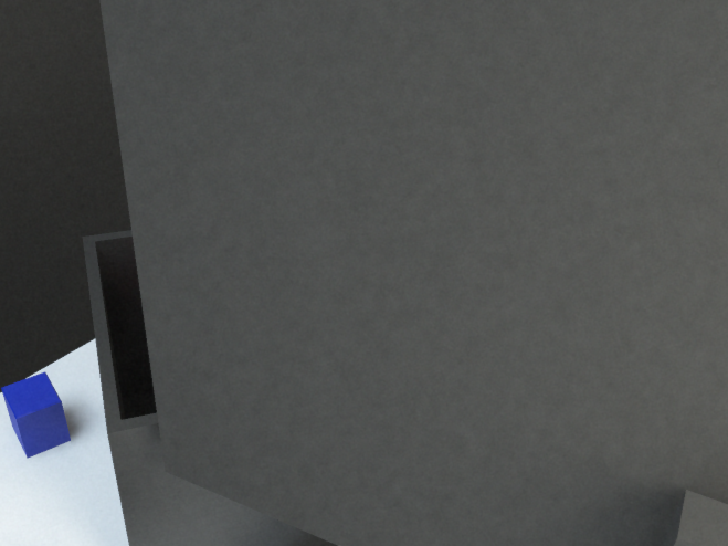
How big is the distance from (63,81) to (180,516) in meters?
0.694

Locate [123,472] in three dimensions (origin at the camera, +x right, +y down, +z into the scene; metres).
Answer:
(-0.144, 0.119, 0.507)

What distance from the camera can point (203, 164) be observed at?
13.77 inches

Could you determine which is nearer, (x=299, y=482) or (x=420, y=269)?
(x=420, y=269)

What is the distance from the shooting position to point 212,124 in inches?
13.22

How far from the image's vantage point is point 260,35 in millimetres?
304

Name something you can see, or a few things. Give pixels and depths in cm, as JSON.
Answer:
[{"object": "block", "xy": [37, 413], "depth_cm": 65.7}]

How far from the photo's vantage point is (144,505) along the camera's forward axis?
0.531m

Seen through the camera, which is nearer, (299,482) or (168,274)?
(168,274)

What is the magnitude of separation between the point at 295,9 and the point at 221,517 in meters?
0.378

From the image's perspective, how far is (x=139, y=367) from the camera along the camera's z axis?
0.715 m

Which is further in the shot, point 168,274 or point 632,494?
point 168,274

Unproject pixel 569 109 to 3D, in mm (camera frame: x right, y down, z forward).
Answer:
(66, -52, 270)

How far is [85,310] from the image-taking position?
125.7 cm

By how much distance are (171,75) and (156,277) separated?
11.0 cm

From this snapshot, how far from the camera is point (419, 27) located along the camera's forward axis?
27.6 centimetres

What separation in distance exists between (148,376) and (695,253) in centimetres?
54.2

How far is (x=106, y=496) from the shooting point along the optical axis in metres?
0.652
